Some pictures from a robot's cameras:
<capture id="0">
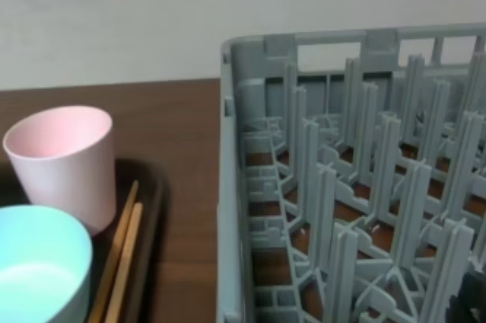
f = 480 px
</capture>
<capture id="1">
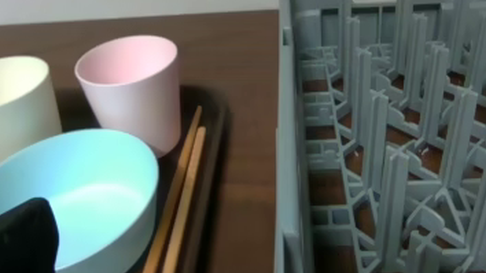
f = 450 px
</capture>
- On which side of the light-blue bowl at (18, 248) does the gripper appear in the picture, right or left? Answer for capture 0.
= right
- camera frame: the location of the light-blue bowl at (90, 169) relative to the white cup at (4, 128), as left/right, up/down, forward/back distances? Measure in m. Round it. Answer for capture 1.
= 0.05 right, 0.03 down, 0.03 forward
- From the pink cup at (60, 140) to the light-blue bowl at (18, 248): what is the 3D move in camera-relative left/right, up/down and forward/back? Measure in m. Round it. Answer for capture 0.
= 0.02 left, 0.08 down, 0.04 back
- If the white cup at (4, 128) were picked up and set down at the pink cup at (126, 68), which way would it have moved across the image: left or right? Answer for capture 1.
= right
